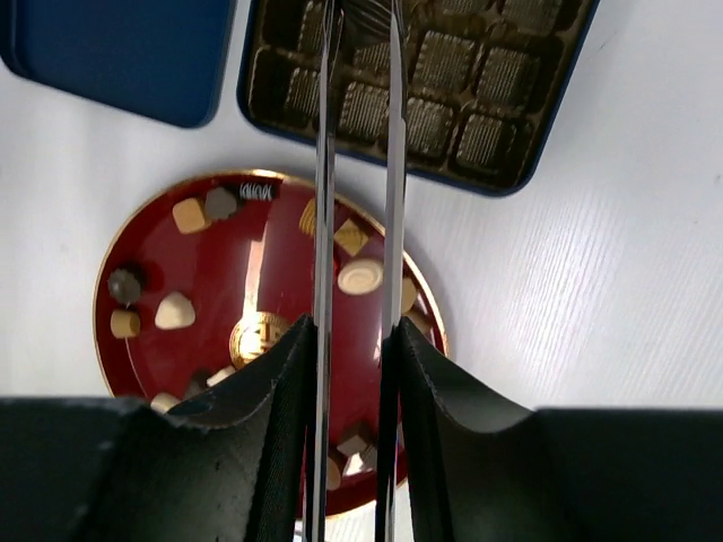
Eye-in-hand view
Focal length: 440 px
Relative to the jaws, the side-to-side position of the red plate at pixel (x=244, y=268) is 93 mm left.
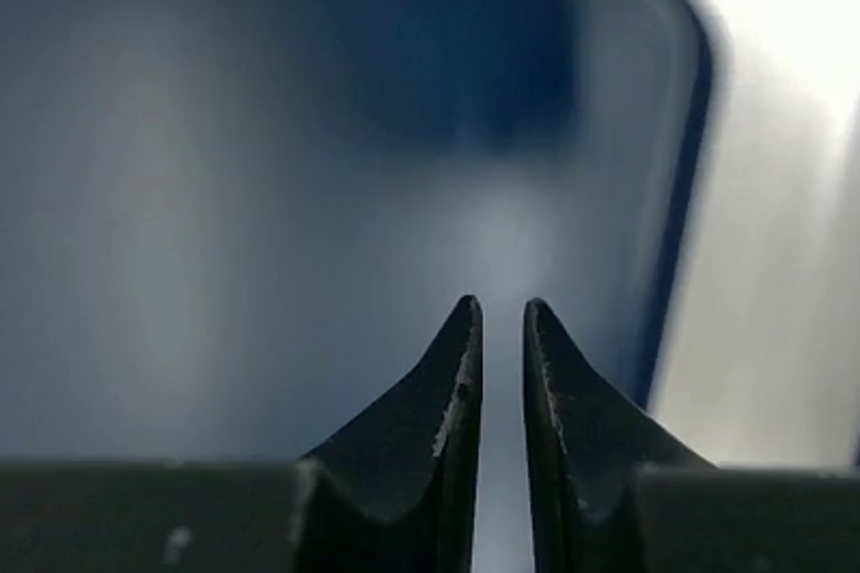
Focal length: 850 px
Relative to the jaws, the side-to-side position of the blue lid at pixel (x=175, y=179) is 69 mm left.
